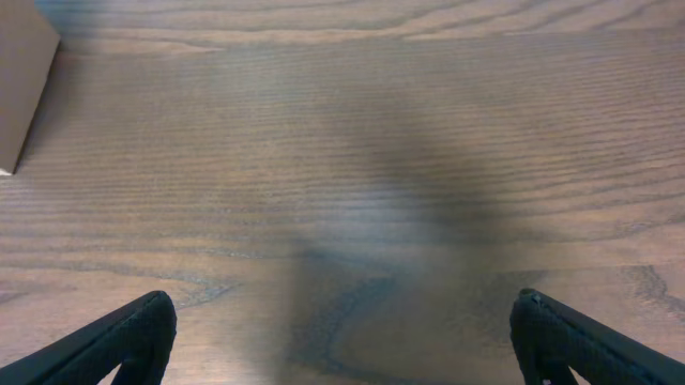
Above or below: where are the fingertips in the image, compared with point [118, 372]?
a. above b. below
a
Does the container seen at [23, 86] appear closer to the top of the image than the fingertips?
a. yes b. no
a
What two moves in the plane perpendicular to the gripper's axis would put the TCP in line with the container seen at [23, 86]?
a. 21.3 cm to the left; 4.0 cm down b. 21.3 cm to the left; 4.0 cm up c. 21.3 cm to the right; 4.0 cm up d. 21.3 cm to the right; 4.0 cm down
b
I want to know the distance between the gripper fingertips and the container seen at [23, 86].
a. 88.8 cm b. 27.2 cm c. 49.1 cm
b
